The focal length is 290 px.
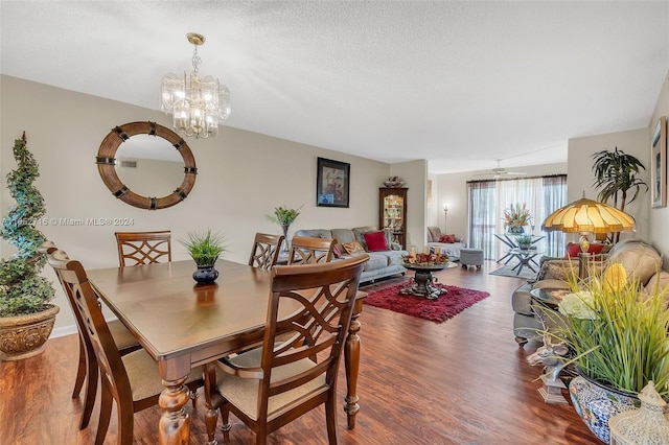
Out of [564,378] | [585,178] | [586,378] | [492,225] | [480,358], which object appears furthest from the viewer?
[492,225]

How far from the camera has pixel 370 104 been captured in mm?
3316

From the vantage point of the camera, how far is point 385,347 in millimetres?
2693

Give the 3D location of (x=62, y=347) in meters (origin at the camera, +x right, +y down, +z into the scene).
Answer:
(-2.50, 1.14, 2.70)

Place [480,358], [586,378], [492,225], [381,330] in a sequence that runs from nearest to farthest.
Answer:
[586,378]
[480,358]
[381,330]
[492,225]

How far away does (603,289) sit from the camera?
50.5 inches

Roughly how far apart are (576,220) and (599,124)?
3030mm

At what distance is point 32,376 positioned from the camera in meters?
2.19

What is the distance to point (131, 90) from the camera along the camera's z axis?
9.68ft

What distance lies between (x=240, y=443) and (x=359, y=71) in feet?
8.98

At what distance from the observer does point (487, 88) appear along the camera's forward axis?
283 cm

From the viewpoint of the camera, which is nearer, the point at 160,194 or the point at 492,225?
the point at 160,194

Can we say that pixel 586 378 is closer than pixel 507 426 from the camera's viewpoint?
Yes

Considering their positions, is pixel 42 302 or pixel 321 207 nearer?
pixel 42 302

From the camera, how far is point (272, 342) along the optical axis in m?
1.08

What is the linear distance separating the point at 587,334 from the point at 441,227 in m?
7.73

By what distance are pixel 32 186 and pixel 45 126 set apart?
1.95 ft

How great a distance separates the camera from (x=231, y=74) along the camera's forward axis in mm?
2590

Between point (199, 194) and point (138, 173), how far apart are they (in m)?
0.70

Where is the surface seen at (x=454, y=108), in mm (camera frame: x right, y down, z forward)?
(1369, -1310, 3365)

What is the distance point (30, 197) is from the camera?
2520mm

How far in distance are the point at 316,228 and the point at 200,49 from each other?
3.62 metres

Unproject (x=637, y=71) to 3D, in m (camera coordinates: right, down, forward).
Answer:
(2.59, -1.29, 2.52)
